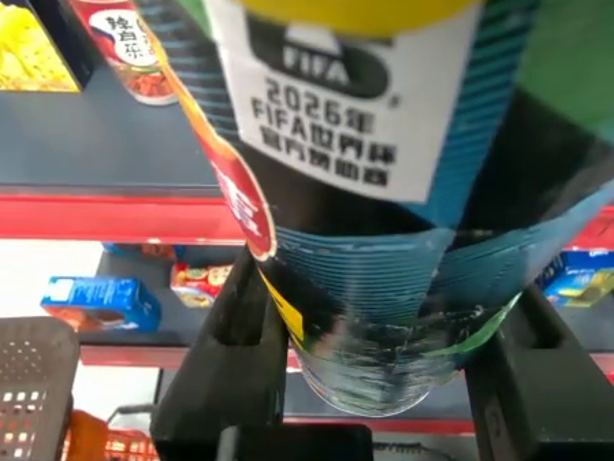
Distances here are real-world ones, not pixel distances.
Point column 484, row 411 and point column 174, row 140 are 12 inches apart.
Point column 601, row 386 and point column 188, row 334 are 26 inches apart.
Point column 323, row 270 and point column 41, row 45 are 15 inches apart.
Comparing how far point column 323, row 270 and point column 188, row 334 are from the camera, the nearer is point column 323, row 270.
